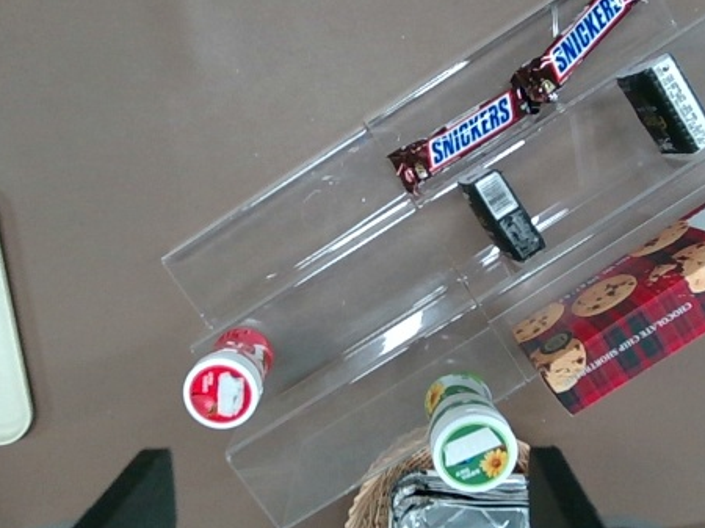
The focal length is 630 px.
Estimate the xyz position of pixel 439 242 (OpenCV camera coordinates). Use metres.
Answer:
(0.083, -0.021, 0.587)

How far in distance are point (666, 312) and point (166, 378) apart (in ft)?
1.496

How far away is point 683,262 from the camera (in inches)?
15.00

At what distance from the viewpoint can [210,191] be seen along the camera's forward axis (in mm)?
590

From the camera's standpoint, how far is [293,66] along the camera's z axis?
0.571 metres

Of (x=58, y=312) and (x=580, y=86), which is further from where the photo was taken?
(x=58, y=312)

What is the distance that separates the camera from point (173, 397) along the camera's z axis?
627mm

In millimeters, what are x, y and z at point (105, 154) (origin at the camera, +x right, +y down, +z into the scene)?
(-228, -102, 593)

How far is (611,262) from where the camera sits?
1.710 ft

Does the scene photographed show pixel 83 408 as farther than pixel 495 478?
Yes

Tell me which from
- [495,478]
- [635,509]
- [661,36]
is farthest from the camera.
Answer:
[635,509]

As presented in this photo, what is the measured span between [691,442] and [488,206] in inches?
13.74

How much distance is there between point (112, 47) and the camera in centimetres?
57.9

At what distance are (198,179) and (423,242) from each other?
219 millimetres

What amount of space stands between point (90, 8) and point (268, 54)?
16.4 centimetres

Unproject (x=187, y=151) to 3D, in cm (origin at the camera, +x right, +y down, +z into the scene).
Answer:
(-15.3, -10.5, 58.7)

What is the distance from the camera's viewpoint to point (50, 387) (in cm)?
63.1

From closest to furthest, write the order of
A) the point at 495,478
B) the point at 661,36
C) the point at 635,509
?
1. the point at 495,478
2. the point at 661,36
3. the point at 635,509

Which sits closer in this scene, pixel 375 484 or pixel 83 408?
pixel 375 484

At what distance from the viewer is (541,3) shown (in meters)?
0.547

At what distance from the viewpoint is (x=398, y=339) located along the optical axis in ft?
1.871

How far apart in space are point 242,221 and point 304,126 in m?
0.107

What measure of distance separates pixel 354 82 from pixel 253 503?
0.425 m
